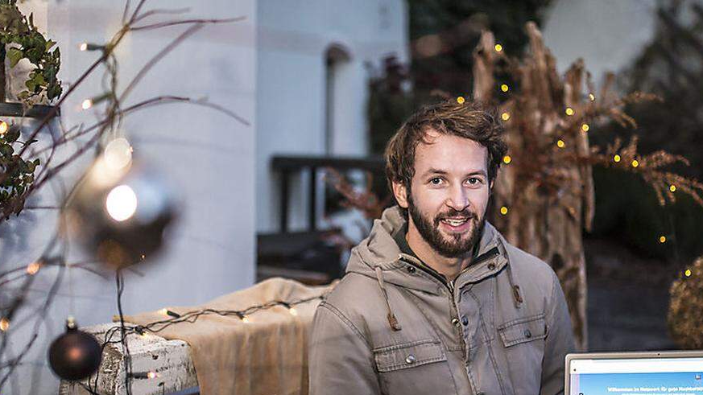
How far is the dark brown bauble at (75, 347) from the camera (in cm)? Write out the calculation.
Opposite edges: (92, 334), (58, 379)
True size ≈ 10.3 cm
Size in pixels = √((92 - 58)² + (379 - 334)²) = 56 px
Focal length ≈ 1040 px
Distance from the camera = focal length · true size / size in pixels = 1040 · 10.3 / 56 = 191.3 cm
